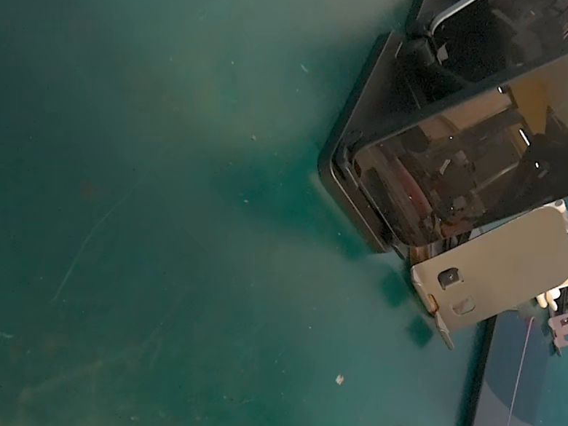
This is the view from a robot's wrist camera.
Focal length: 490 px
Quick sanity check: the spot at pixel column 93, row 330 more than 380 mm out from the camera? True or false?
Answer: false
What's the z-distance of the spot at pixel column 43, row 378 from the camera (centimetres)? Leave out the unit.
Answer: 15.5
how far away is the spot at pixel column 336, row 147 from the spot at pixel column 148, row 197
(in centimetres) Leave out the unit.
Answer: 9.8
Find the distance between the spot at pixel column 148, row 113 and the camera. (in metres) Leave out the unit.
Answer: 0.188
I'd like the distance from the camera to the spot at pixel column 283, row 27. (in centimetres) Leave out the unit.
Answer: 24.0
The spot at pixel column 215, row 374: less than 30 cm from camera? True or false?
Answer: true
